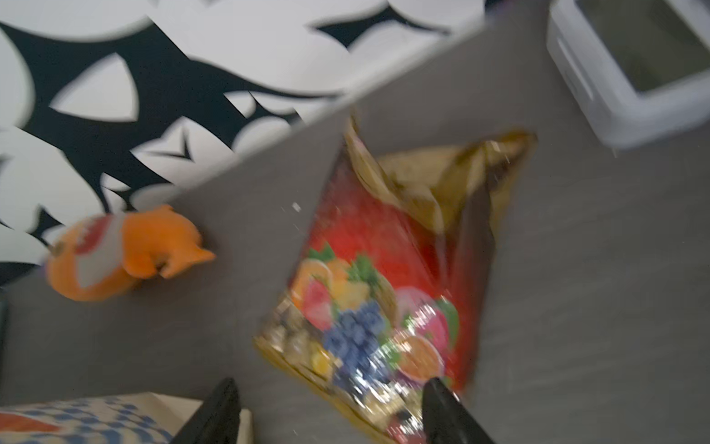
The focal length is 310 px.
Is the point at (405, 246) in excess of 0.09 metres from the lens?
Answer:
Yes
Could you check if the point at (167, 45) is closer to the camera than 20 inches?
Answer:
Yes
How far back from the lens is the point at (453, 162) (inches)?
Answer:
9.5
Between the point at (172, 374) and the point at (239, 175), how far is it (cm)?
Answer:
24.9
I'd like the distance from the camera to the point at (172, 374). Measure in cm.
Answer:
35.9
